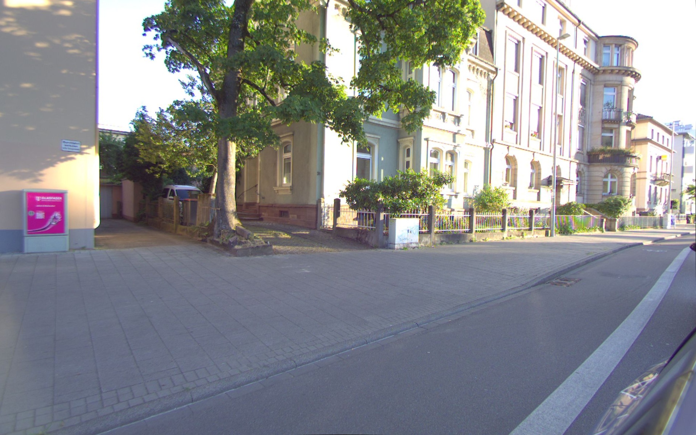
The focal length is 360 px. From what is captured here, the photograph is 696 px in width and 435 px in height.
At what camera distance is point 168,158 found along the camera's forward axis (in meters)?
13.1

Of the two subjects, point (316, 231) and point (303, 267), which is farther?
point (316, 231)

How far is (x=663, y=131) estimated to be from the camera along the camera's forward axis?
4705 centimetres

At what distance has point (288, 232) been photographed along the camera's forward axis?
42.8ft

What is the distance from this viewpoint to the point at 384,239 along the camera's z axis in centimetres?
1157

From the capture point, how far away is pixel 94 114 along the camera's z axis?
8.92 metres

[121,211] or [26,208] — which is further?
[121,211]

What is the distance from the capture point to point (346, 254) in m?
9.80

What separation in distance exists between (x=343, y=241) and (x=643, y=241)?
52.8 ft

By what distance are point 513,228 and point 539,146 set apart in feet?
40.9

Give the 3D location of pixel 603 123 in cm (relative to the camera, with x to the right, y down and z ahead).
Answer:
(2299, -764, 3180)

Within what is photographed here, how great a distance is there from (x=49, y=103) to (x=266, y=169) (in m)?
10.2

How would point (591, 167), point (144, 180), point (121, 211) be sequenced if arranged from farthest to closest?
point (591, 167)
point (121, 211)
point (144, 180)

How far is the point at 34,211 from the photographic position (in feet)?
25.4

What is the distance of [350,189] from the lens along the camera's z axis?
41.5ft

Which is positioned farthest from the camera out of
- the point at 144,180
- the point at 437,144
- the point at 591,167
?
the point at 591,167

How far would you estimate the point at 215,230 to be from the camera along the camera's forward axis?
9.99m

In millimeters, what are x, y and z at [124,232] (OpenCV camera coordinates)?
(-8307, 691, 13646)

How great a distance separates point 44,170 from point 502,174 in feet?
73.7

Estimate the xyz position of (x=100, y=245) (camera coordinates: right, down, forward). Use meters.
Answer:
(-6.49, 0.82, 9.60)

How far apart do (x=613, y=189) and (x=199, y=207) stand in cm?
3481

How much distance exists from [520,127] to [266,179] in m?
17.3

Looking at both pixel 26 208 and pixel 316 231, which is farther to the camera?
pixel 316 231
